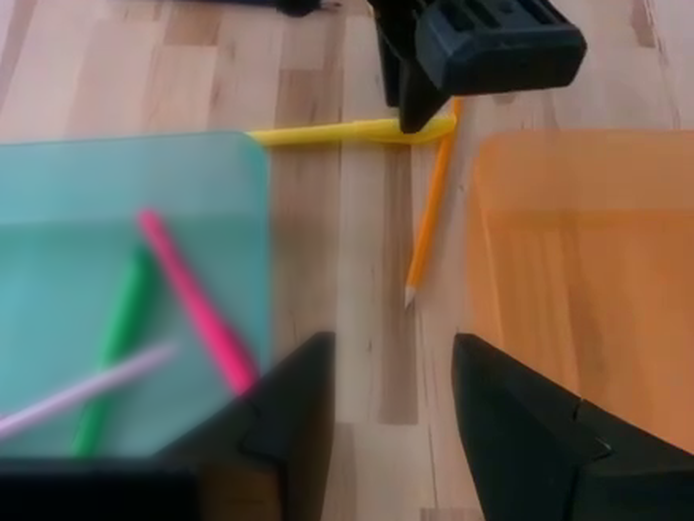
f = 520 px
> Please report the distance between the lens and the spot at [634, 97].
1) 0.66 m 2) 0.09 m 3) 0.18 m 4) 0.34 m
4
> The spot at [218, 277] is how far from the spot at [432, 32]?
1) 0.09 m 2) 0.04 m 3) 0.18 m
3
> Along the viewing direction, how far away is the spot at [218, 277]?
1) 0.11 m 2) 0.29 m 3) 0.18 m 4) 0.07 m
2
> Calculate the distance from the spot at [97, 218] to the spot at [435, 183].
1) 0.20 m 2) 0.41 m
1
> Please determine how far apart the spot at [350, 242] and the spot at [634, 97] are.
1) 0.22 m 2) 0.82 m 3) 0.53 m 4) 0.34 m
1
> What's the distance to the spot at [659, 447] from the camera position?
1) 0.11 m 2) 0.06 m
2
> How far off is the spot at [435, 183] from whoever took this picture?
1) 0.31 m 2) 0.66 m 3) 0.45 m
1
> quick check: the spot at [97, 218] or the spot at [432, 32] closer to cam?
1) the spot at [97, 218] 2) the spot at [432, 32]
2
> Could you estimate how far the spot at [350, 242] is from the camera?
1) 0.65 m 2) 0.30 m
2
